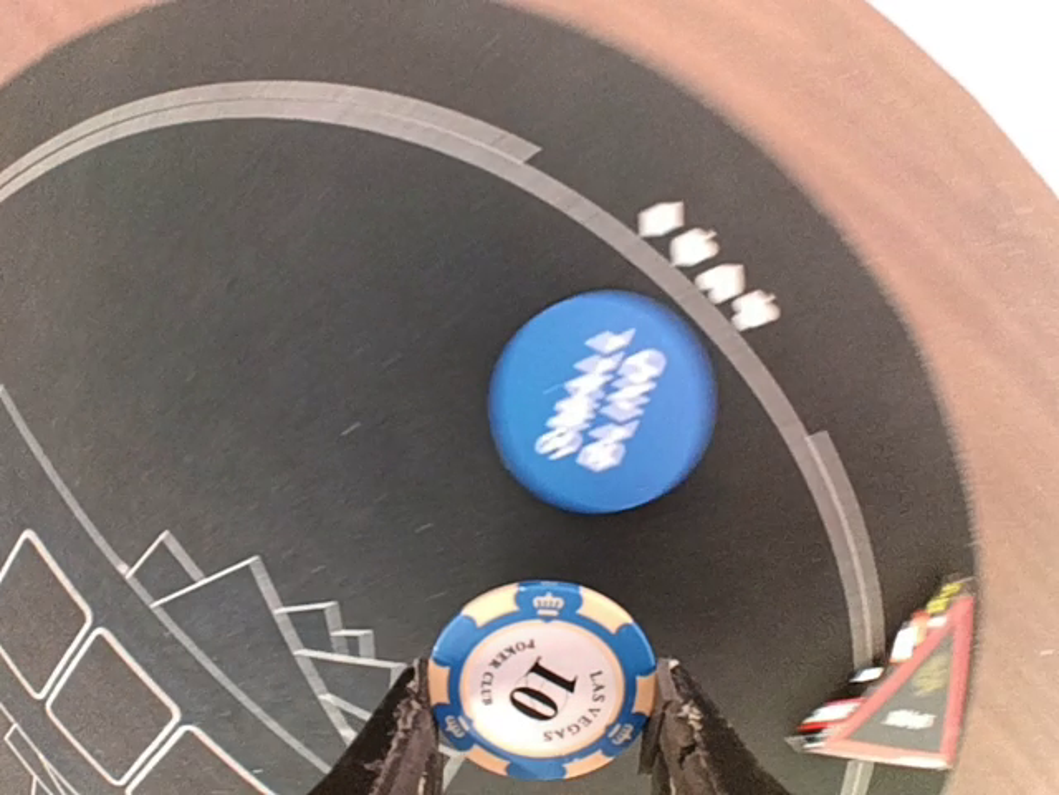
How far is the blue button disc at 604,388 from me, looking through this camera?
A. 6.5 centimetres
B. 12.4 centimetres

B

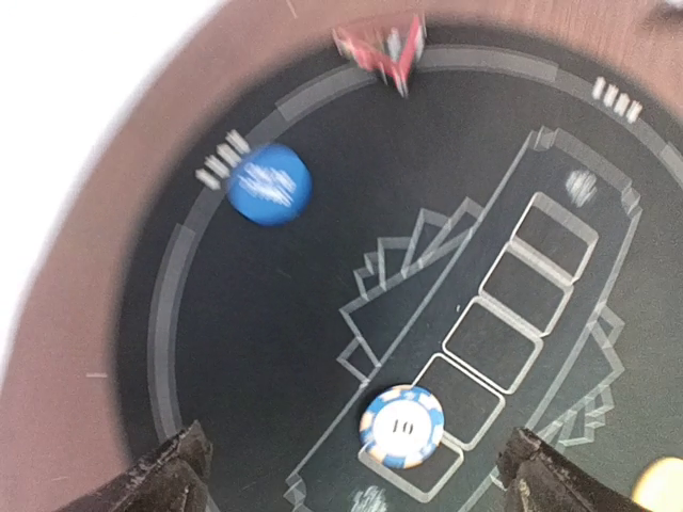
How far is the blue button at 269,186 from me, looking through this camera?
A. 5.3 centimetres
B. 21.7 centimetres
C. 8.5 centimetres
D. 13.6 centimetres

B

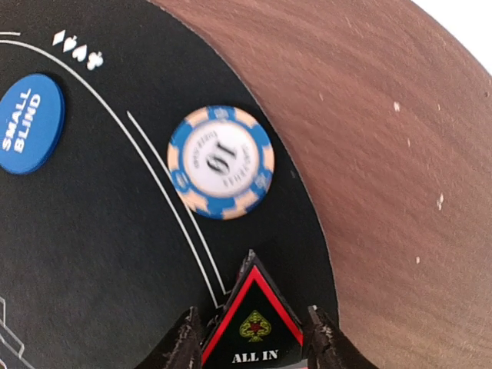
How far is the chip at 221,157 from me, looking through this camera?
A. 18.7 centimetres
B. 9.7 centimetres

B

